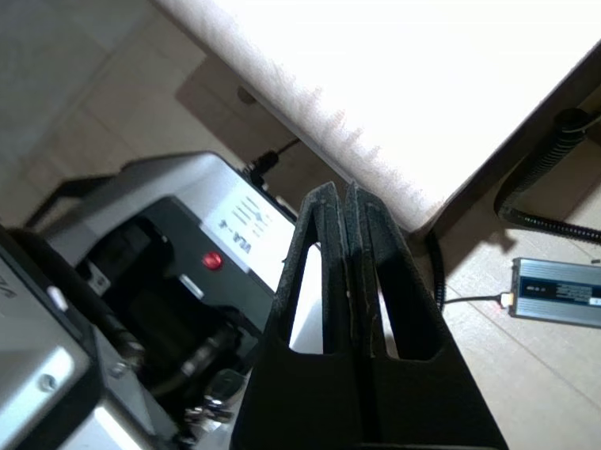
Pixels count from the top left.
- Depth reading at the surface at (108, 84)?
A: 24 in
B: 44 in
- B
- How far off is the surface at (215, 368) from the surface at (484, 36)?
A: 17 in
B: 11 in
C: 7 in
D: 27 in
- D
- Say which is more distant from the camera: the surface at (94, 189) or the surface at (219, 144).
A: the surface at (94, 189)
B: the surface at (219, 144)
- B
- Depth of the surface at (216, 289) from the viewer?
A: 50 in
B: 30 in
C: 18 in
D: 84 in
- B
- Tell me which of the surface at (107, 154) and the surface at (215, 368) sits nearer to the lens.
A: the surface at (107, 154)
B: the surface at (215, 368)
- B
- How far off is the surface at (216, 289) from the surface at (107, 154)?
A: 11 in
B: 21 in
- B
